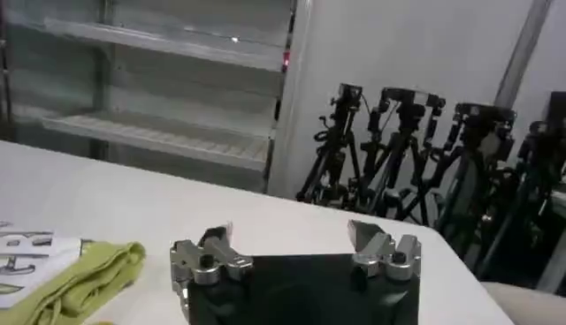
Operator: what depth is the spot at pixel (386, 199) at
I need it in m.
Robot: 1.252 m.
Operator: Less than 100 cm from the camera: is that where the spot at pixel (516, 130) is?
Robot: No.
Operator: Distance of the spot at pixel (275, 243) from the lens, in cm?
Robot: 47.2 cm.
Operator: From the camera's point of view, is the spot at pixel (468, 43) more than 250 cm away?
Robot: No.
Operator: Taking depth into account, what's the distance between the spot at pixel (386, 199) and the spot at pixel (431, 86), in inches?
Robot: 26.7 in.
